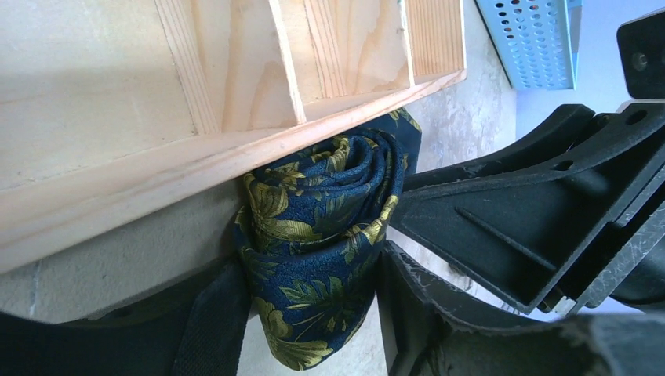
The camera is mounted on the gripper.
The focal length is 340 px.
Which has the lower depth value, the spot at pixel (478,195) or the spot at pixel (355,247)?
The spot at pixel (355,247).
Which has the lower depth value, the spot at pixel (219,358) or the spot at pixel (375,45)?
The spot at pixel (219,358).
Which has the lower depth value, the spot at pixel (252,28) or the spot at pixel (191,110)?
The spot at pixel (252,28).
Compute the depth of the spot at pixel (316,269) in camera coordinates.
Approx. 116 mm.
